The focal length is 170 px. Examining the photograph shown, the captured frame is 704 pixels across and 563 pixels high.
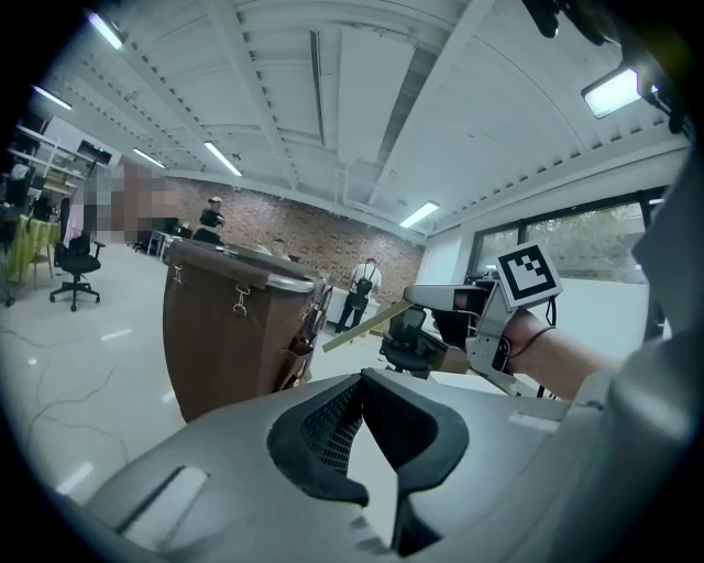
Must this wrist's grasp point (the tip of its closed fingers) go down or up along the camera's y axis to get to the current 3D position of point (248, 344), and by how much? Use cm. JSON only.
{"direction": "down", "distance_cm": 7.3}

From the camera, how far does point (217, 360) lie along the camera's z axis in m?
0.30

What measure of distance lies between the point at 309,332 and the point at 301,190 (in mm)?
3888

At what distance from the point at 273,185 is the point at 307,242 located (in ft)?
5.56

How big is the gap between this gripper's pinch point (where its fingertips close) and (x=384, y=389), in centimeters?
3.3

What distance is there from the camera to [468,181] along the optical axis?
184.7cm

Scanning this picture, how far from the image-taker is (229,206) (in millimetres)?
3300

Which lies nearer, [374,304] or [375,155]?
[375,155]

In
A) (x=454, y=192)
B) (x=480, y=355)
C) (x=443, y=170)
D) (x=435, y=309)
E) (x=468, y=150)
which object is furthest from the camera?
(x=454, y=192)

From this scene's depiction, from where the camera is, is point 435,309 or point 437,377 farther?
point 437,377

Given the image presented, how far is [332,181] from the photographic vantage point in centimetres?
307.4

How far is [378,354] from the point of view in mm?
2512

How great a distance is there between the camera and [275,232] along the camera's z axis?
3.45 meters

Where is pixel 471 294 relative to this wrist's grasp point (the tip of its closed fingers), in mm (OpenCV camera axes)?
(131, -40, 64)

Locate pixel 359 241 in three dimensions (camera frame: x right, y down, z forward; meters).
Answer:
(0.105, -0.926, 3.642)

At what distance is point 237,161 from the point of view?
2.39 metres

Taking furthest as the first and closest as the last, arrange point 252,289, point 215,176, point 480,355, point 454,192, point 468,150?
point 215,176
point 454,192
point 468,150
point 252,289
point 480,355

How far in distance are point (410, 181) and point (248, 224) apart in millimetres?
3542

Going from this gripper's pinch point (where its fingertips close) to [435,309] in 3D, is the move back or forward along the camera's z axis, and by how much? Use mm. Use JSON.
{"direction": "forward", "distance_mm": 101}

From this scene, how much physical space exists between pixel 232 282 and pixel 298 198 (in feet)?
12.81

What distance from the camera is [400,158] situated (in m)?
1.88

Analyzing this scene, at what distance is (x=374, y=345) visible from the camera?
2.86 m

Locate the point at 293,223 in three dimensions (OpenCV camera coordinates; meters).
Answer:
(-1.378, -1.328, 3.492)

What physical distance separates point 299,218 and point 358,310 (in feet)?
7.93

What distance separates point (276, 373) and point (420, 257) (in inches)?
157.17

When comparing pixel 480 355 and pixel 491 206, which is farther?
pixel 491 206

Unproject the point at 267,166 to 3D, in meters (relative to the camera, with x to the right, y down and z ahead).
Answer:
(-1.852, -2.492, 2.890)
